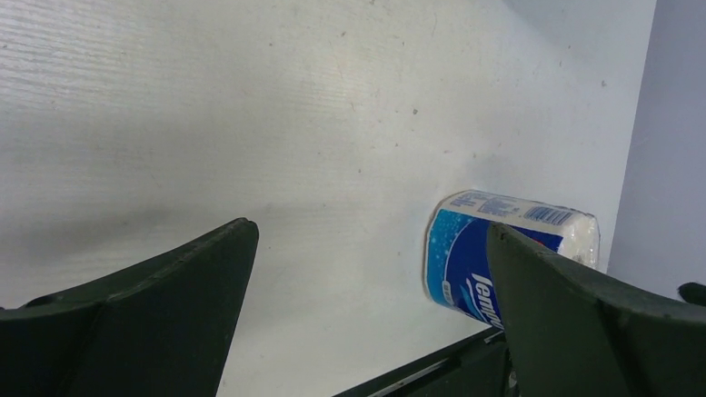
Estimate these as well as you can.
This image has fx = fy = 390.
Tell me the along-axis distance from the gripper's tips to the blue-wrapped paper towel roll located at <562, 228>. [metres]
0.070 metres
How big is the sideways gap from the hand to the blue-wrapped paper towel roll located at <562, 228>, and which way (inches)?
right by 5.1 inches
